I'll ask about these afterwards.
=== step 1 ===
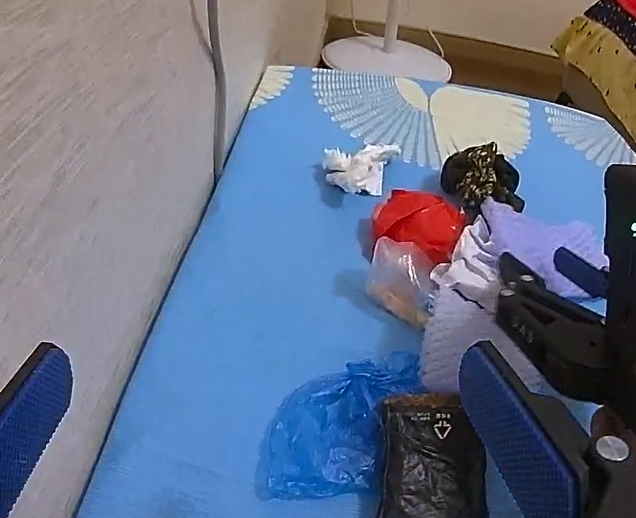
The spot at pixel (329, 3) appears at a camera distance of 145.7cm.
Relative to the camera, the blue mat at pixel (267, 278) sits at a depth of 34.0cm.
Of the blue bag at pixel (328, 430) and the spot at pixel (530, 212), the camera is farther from the spot at pixel (530, 212).
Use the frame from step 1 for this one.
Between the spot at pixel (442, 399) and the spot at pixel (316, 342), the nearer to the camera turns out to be the spot at pixel (442, 399).
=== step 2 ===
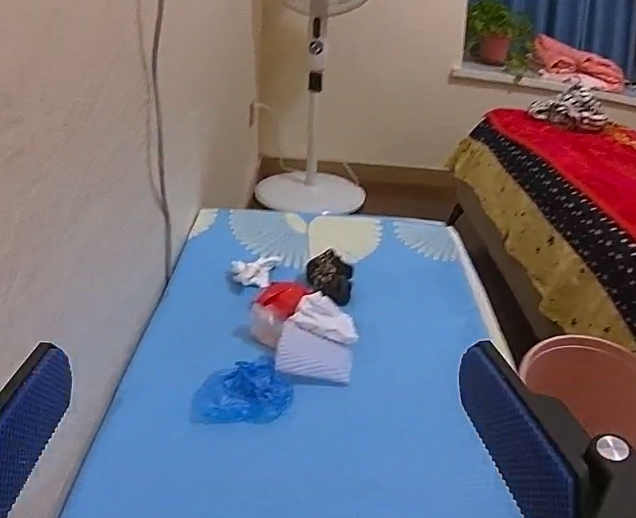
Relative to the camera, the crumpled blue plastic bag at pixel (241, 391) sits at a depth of 51.0cm.
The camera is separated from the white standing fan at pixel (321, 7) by 142.4cm.
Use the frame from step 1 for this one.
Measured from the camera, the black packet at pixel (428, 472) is 23.7cm away.
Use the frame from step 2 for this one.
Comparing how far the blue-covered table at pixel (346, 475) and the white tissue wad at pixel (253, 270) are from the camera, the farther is the white tissue wad.
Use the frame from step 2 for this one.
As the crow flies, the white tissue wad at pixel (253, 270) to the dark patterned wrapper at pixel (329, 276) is 10.9cm.
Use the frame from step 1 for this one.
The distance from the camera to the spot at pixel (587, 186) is 45.5cm.
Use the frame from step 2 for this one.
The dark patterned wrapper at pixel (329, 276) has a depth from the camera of 68.4cm.
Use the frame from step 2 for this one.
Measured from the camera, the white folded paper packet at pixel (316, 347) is 55.9cm away.
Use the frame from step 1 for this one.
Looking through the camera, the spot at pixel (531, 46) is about 149.8cm away.
